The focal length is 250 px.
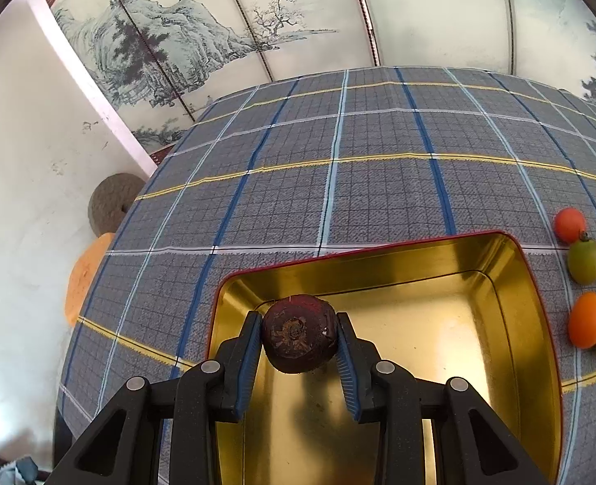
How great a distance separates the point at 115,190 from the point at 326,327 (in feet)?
5.218

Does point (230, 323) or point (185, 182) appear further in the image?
point (185, 182)

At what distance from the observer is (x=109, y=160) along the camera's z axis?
1.214m

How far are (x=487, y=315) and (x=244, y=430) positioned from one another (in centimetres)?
17.7

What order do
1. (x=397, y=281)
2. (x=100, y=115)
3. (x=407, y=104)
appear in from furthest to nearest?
1. (x=100, y=115)
2. (x=407, y=104)
3. (x=397, y=281)

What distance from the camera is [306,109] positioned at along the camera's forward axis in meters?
0.354

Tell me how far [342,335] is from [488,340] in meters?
0.108

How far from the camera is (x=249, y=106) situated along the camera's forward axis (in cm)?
43.9

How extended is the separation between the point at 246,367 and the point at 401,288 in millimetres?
118

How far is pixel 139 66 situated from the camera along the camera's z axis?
86.5 cm

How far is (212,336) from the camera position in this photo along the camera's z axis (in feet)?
0.412

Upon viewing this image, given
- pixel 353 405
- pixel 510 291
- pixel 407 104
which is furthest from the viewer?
pixel 407 104

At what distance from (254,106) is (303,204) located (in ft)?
1.023

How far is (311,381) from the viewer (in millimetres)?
141

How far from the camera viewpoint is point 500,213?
16.3 cm

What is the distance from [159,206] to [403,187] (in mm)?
314

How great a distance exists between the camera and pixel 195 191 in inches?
12.20

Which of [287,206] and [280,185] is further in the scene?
[280,185]

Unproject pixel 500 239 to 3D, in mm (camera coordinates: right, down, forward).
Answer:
(113, -3, 108)

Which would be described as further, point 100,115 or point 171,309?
point 100,115

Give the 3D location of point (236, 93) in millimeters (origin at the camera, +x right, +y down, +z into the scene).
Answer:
(-148, -367, 533)

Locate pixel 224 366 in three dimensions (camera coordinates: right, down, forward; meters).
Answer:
(-0.025, 0.042, 0.076)

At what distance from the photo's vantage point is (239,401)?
0.213ft
